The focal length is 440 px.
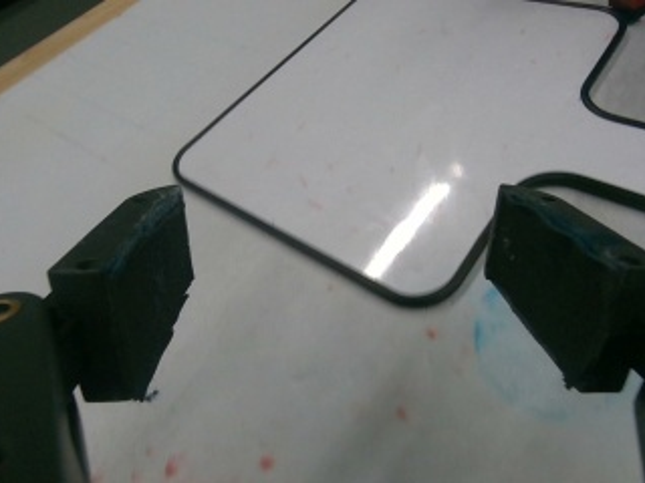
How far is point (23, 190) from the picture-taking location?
0.251 meters

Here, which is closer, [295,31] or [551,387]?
[551,387]

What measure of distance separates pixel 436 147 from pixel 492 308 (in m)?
0.080

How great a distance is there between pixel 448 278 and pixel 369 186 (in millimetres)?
57

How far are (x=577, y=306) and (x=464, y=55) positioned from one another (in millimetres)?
192

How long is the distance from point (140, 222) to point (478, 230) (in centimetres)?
12.6

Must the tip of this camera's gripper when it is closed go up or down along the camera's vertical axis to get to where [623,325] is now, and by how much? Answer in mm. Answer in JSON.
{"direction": "down", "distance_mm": 19}

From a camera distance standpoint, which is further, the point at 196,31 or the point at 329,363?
the point at 196,31

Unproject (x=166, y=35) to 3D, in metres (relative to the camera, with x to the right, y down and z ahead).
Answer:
(-0.118, -0.157, 0.328)

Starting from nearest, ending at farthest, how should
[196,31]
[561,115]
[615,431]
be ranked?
1. [615,431]
2. [561,115]
3. [196,31]

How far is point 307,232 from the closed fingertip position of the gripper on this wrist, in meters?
0.079

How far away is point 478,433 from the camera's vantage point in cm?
13.2

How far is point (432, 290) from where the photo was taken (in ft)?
0.520

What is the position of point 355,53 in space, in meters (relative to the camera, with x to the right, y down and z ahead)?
(0.019, -0.110, 0.256)

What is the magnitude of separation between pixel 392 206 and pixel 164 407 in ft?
0.386

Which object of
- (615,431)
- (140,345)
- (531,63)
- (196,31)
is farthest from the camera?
(196,31)

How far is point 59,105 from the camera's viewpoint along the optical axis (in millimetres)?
300

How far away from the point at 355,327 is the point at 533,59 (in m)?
0.167

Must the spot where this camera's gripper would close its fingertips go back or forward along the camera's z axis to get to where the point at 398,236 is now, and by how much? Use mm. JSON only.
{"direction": "forward", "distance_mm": 67}

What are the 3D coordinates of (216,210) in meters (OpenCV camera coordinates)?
(-0.050, -0.015, 0.208)

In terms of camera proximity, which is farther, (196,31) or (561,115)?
(196,31)

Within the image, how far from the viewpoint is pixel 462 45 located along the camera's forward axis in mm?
240

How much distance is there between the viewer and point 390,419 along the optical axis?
0.457 ft

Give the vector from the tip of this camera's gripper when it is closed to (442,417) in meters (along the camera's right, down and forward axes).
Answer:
(0.034, 0.060, 0.029)

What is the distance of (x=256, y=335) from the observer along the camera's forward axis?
0.166 m

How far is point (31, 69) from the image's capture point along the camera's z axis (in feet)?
1.245

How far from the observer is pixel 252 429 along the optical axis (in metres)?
0.146
